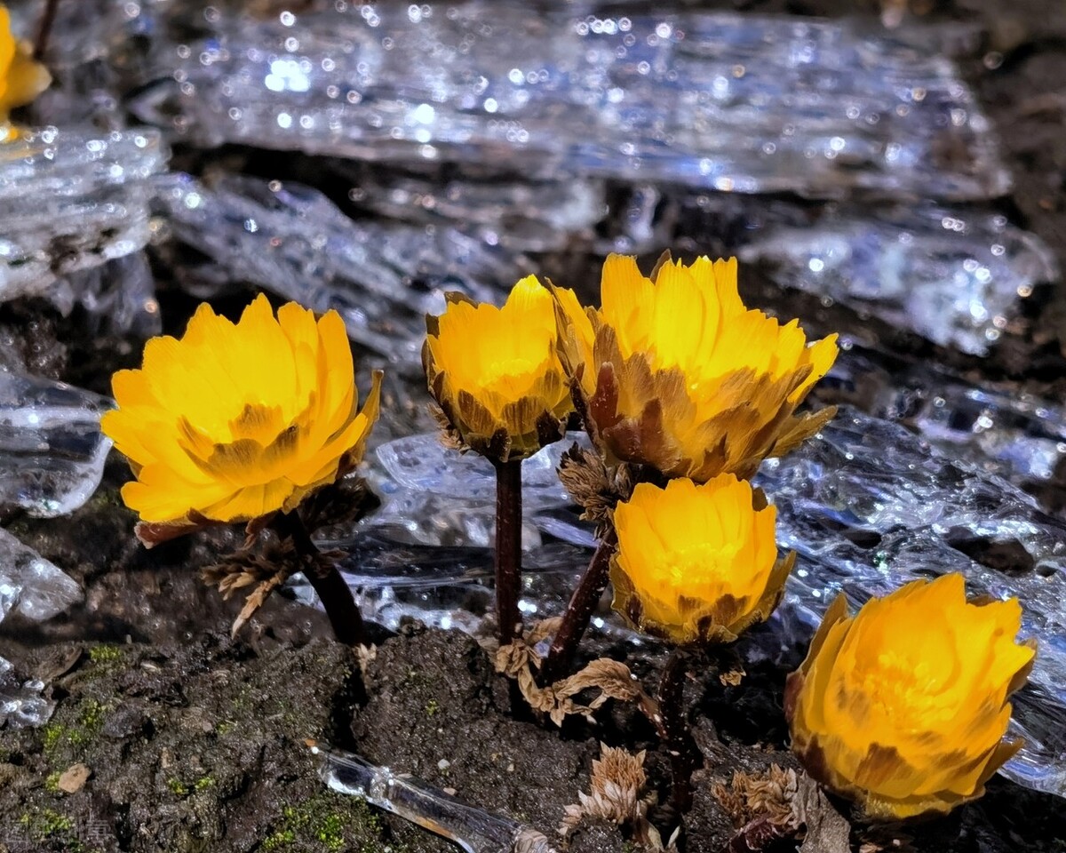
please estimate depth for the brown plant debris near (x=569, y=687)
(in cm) 22.3 cm.
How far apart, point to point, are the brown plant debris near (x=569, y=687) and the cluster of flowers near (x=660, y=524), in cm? 4.0 cm.
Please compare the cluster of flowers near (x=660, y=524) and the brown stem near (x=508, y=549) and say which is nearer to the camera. The cluster of flowers.
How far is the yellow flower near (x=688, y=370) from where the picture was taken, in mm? 204 mm.
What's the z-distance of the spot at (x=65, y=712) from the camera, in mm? 232 mm.
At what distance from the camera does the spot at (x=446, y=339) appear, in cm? 20.4 cm.
